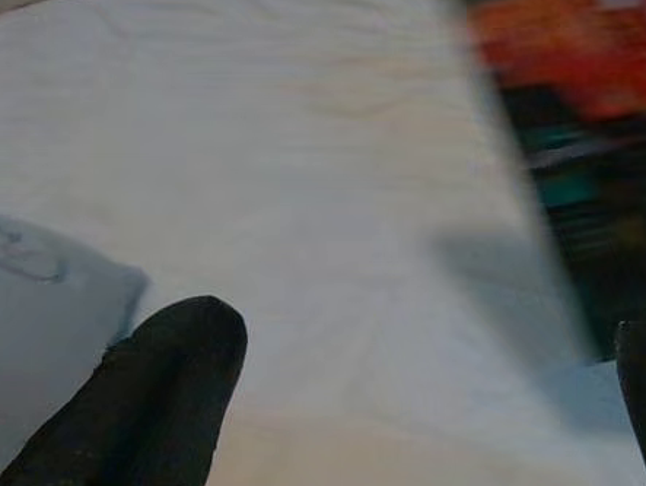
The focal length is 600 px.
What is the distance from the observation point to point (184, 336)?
84 millimetres

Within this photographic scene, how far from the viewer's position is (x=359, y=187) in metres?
0.478

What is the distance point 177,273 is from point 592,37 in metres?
0.323

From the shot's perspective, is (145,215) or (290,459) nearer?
(290,459)

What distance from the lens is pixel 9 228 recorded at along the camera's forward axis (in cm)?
34.0

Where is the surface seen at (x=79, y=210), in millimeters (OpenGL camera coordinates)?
(-206, 26, -535)

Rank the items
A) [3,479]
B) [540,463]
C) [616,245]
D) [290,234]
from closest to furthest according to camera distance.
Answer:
[3,479] → [616,245] → [540,463] → [290,234]

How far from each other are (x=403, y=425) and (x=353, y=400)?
0.109 feet

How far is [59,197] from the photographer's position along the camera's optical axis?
558mm

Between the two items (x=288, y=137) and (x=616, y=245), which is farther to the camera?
(x=288, y=137)

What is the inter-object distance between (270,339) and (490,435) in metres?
0.149

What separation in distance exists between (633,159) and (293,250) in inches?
10.29

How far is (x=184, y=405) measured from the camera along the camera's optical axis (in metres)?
0.077

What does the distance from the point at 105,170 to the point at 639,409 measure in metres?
0.555

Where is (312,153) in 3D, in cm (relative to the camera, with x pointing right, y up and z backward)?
(-0.8, 7.5, -52.5)

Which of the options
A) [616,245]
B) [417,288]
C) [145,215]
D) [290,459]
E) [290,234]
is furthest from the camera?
[145,215]

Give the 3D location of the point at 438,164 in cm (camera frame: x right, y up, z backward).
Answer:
(9.2, 6.2, -47.8)

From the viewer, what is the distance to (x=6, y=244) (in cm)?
32.5

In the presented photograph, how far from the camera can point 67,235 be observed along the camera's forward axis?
1.679ft

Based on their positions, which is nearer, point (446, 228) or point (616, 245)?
point (616, 245)

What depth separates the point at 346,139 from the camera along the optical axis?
0.532 meters

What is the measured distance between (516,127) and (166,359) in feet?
0.656

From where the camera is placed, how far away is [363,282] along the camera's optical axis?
40.0 cm
